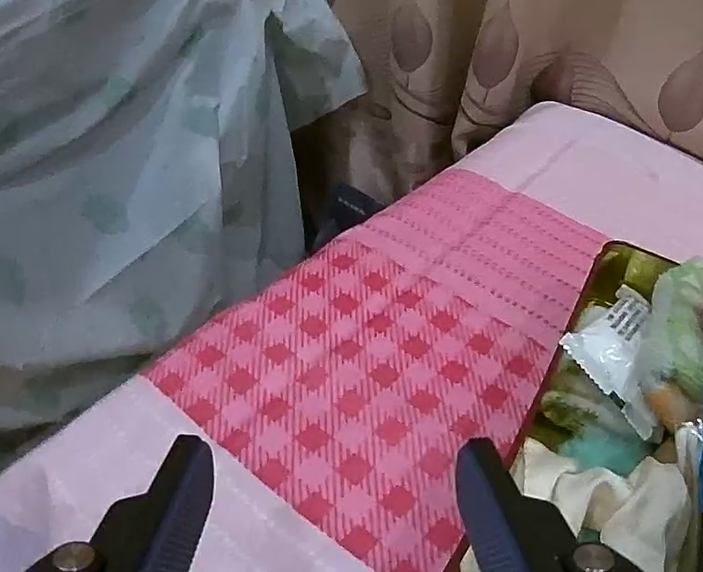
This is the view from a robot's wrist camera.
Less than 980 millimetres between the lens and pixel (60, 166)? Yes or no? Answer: yes
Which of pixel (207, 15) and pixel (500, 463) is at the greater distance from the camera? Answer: pixel (207, 15)
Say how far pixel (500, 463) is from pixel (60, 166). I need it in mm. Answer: 643
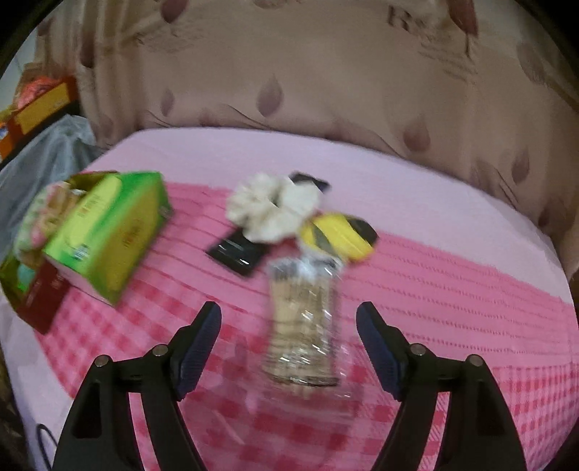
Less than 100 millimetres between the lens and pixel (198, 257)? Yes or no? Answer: no
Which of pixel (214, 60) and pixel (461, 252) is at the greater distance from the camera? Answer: pixel (214, 60)
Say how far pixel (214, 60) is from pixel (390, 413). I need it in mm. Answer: 560
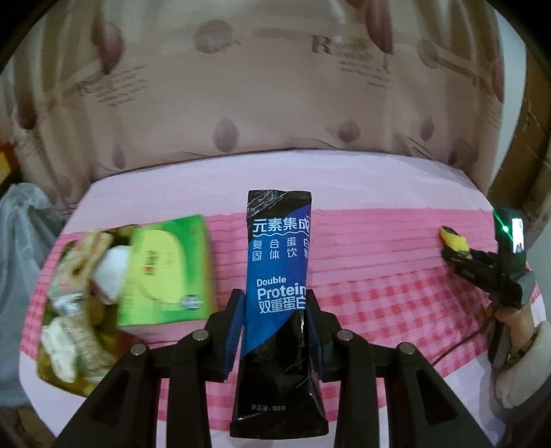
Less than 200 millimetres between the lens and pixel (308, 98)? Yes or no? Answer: no
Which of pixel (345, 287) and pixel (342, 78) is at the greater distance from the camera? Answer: pixel (342, 78)
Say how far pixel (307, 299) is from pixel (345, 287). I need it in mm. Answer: 172
